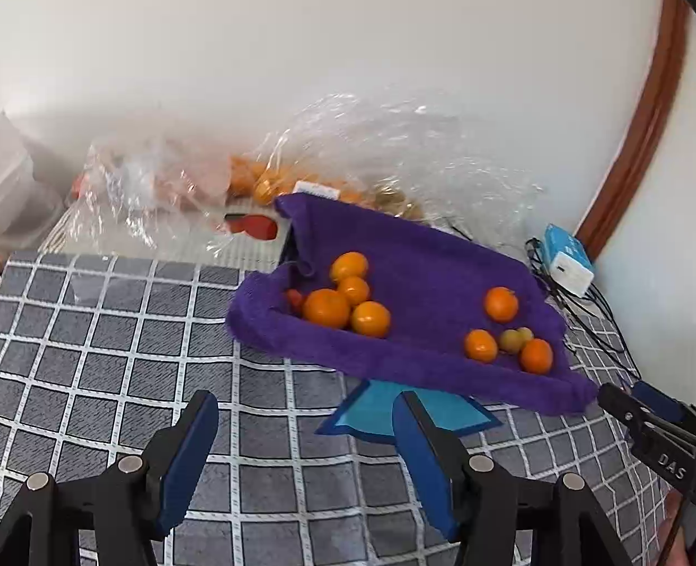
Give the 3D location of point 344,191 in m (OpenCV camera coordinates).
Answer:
(-0.003, -0.119, 0.429)

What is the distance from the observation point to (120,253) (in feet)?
0.884

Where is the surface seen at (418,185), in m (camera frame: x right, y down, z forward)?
(0.102, -0.140, 0.467)

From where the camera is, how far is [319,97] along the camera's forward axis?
0.431 metres

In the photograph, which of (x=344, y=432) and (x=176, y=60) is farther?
(x=176, y=60)

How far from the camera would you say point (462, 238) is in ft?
1.495

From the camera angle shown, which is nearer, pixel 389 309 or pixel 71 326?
pixel 71 326

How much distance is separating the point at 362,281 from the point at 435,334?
0.305 ft

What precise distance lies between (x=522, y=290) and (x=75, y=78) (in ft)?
2.354

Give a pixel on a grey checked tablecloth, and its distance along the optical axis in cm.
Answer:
(102, 368), 19.9 cm

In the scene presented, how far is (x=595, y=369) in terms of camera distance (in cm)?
37.9

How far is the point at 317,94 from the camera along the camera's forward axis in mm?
428

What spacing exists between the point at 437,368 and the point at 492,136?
0.430 meters

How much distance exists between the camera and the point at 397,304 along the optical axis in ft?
1.130

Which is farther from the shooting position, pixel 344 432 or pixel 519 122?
pixel 519 122

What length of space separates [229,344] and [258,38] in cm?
39.7

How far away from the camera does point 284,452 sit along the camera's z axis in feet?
0.677

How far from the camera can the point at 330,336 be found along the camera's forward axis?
25.2 centimetres
